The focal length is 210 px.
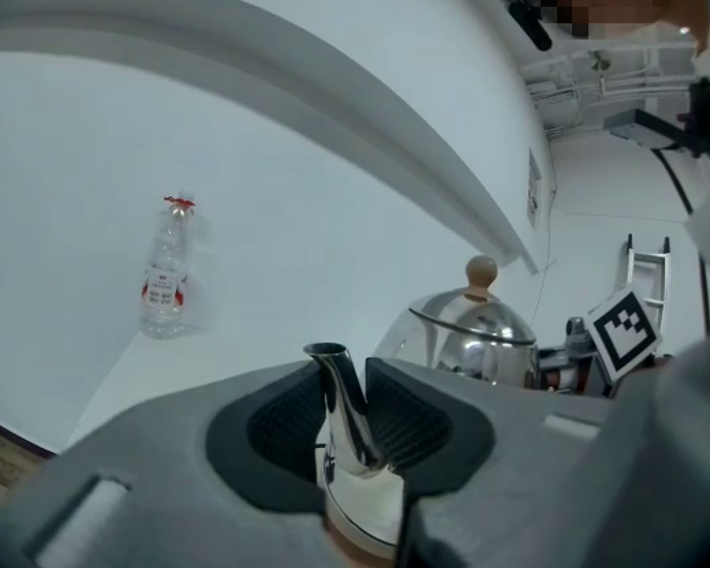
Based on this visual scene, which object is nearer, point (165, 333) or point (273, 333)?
point (165, 333)

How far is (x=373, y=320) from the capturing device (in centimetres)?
73.3

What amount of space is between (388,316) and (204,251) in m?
0.626

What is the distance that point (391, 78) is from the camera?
36.4cm

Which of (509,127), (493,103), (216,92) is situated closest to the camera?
(216,92)

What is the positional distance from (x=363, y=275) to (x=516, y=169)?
110.4 centimetres

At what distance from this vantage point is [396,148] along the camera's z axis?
24.14 inches

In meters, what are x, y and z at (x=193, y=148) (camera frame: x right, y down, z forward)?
(-0.361, -0.296, 0.324)

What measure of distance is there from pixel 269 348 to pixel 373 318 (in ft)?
1.188

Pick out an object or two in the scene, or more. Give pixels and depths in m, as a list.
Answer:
- thin steel spout [344, 410]: 0.102 m

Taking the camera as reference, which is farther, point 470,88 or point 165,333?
point 470,88

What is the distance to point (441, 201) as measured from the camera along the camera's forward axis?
0.799 m

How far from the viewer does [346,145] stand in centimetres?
52.1

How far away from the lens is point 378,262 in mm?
683

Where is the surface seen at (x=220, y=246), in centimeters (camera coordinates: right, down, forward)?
(-31.0, -8.2, 41.6)

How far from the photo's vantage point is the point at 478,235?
1039 mm

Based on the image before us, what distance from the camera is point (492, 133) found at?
676mm

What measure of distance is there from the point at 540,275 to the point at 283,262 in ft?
7.544
